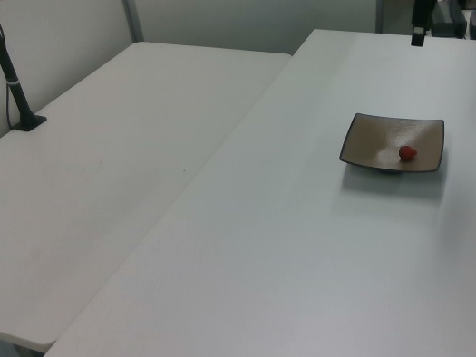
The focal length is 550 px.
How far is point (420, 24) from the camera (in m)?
0.94
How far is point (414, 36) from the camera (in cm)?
97.3
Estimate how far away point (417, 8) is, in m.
0.93
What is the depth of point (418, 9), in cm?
93.2
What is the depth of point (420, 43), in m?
0.98
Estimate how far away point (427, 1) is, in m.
0.92
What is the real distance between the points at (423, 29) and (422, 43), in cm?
2.6
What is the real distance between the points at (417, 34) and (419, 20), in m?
0.03
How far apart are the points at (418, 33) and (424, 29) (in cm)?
1.3
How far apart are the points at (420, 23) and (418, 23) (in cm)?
0.3
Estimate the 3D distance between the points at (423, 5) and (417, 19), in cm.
2.5
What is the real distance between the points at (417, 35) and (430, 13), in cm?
4.3
